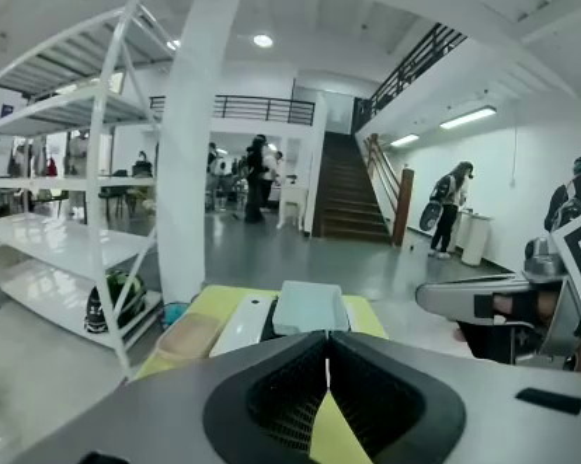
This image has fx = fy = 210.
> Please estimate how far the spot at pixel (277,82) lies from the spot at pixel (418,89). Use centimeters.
Straight line: 504.5 cm.
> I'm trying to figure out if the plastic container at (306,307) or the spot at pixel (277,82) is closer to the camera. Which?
The plastic container at (306,307) is nearer the lens.
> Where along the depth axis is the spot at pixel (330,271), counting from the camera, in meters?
Depth: 2.123 m.
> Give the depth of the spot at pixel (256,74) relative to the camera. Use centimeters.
I'd estimate 592.4 cm.
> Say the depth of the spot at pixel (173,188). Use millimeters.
Its depth is about 1189 mm.
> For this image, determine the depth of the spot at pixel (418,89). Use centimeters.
Approximately 247.1 cm.
